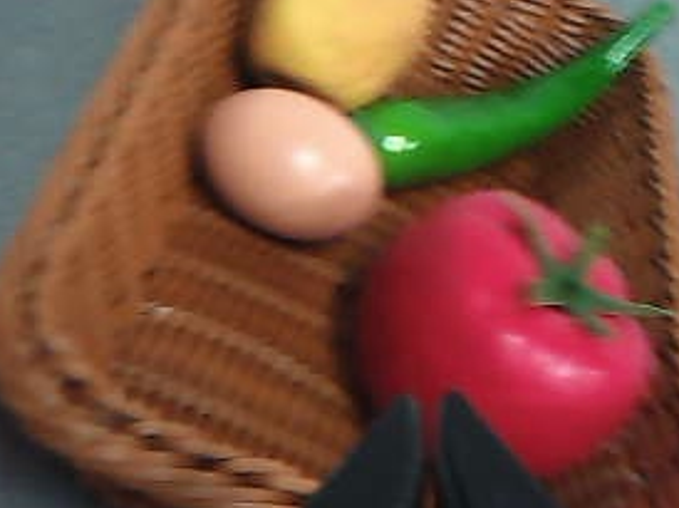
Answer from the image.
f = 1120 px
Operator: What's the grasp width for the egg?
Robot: around 0.058m
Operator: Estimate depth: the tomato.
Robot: around 0.288m
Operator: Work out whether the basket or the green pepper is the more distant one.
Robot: the green pepper
